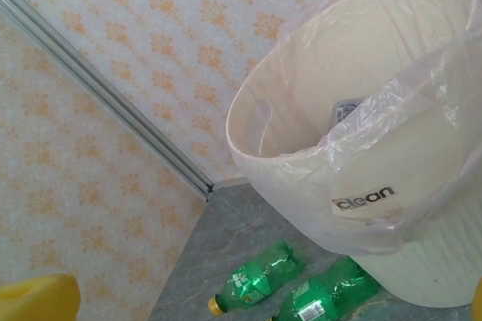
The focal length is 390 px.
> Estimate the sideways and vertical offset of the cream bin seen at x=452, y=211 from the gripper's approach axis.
right by 15.1 centimeters, then down by 12.4 centimeters
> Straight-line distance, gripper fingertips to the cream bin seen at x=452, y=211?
28.6 centimeters
